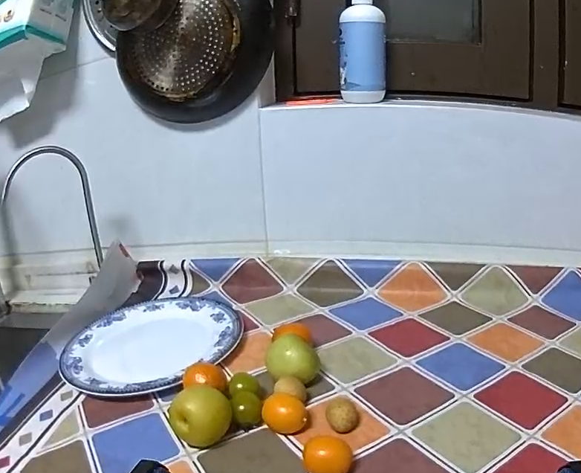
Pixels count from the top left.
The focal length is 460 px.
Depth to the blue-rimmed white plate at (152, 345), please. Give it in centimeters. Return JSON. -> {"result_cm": 50.4}
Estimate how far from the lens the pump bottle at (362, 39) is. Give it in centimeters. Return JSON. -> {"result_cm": 54.5}
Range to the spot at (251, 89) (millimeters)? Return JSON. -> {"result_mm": 583}
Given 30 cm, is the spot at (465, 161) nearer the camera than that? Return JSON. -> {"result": false}
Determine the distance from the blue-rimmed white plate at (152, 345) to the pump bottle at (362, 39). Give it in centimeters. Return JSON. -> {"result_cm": 44.9}
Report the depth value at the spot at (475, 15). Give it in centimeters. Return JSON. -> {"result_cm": 56.8}
